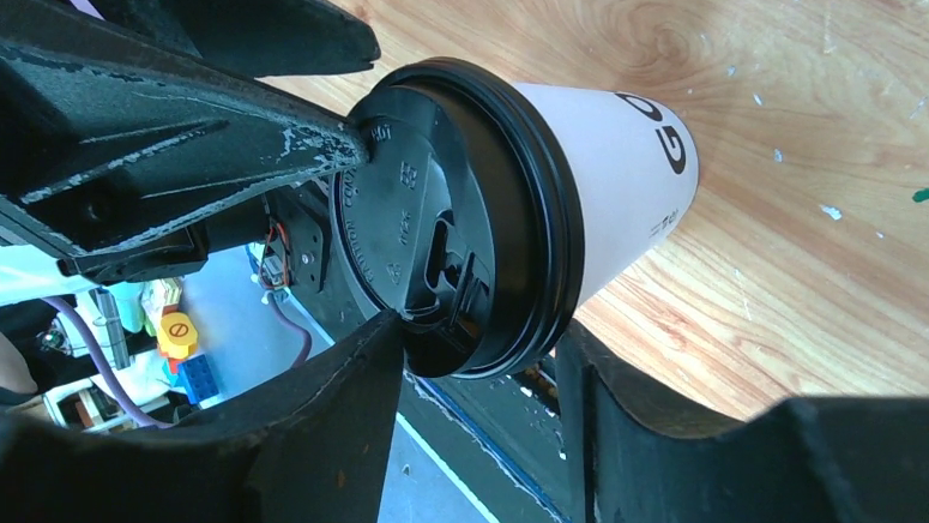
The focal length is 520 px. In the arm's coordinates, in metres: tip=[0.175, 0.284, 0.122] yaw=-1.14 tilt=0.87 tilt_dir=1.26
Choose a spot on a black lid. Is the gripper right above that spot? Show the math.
Black lid: at (460, 215)
Spot straight below the gripper: (479, 322)
Offset right in the image ≈ 0.011 m, after correcting for the viewing angle (in raw pixels, the point is left of the landing spot)
Offset up in the image ≈ 0.037 m
Image right, in the arm's axes = (cos(yaw), sin(yaw)) = (cos(-1.14), sin(-1.14)) = (0.418, -0.909)
Image up, in the arm's axes = (-sin(yaw), cos(yaw)) = (0.909, 0.418)
Move = offset right * image right + offset up * image up = 0.011 * (0.418, -0.909) + 0.037 * (0.909, 0.418) = (0.038, 0.005) m
New position = tip + move = (0.175, 0.284) + (0.038, 0.005) = (0.213, 0.289) m
Length of the move = sqrt(0.038^2 + 0.005^2) = 0.038 m
Lined up (within 0.02 m)? 0.038 >= 0.02, so no
